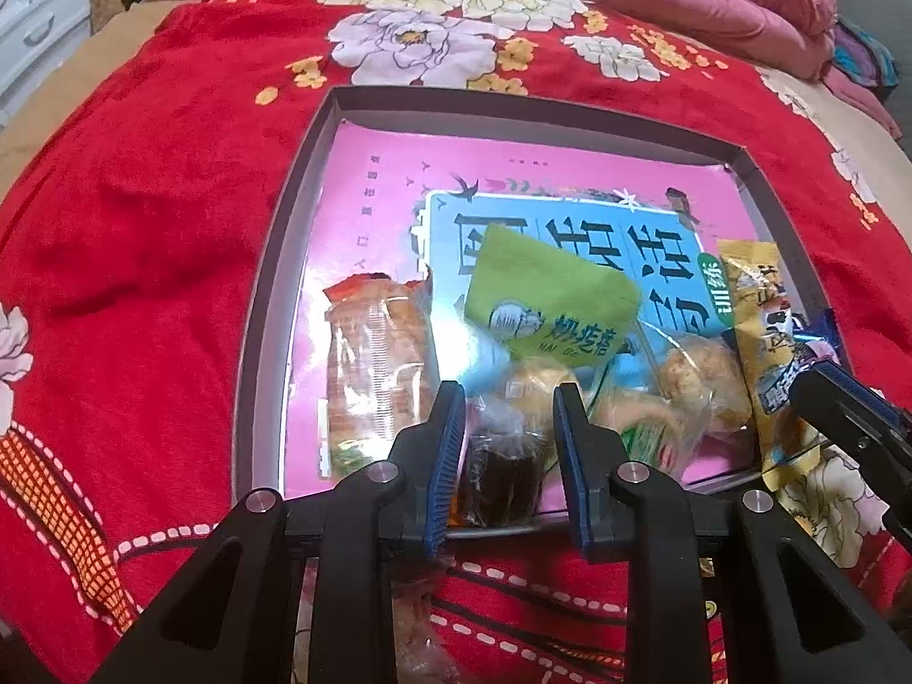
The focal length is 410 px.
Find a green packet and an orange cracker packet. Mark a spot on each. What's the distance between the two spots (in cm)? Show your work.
Green packet: pixel (553, 290), depth ≈ 13.6 cm
Orange cracker packet: pixel (374, 358), depth ≈ 13.7 cm
Gap across the image ≈ 6.6 cm
Depth gap = 13.7 - 13.6 = 0.1 cm
Distance = √(gap across the image² + depth gap²) = √(6.6² + 0.1²) = 6.6 cm
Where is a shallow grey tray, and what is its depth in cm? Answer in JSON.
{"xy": [282, 257], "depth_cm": 15.9}
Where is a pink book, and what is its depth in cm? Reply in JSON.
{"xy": [386, 165], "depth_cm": 21.7}
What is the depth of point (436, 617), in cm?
11.4
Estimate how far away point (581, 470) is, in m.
0.081
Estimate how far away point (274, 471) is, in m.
0.124
